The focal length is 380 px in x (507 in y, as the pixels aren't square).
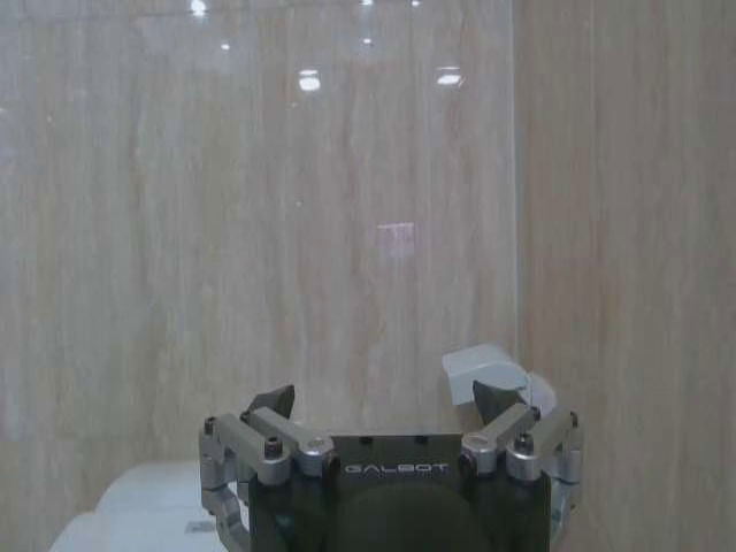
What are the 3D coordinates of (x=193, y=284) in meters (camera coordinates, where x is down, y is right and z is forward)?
(0.005, -0.329, 0.689)

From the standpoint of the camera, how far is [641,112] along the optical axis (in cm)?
34.8

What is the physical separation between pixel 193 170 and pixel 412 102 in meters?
0.418

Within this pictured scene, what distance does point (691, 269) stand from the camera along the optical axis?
0.954 feet

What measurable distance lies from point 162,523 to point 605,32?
0.645 meters

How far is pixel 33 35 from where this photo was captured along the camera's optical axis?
27.57 inches

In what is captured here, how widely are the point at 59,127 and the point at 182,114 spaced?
23.7 centimetres

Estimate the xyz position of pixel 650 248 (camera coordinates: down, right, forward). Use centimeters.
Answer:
(-2.2, 25.5, 33.6)

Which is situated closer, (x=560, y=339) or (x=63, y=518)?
(x=560, y=339)

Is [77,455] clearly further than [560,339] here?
Yes

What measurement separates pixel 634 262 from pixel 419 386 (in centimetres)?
38.9

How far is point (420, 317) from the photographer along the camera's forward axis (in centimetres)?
67.5

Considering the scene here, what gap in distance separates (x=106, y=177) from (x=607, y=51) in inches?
32.04

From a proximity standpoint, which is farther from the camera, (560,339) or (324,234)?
(324,234)

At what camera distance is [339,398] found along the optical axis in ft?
2.230

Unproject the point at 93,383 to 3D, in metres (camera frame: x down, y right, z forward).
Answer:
(0.142, -0.512, 0.681)

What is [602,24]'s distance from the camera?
409 mm

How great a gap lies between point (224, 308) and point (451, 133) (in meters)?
0.482

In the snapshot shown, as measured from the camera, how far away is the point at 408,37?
0.684 m

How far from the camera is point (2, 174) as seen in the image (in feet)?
2.295

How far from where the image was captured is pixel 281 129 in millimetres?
693
